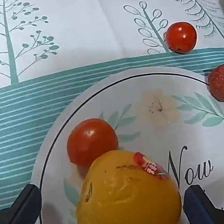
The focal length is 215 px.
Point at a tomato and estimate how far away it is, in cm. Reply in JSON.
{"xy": [92, 142], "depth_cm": 11.4}
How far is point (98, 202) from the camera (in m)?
0.09
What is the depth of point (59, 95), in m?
0.14
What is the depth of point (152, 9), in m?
0.19
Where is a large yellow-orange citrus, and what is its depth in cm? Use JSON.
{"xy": [129, 204], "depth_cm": 8.3}
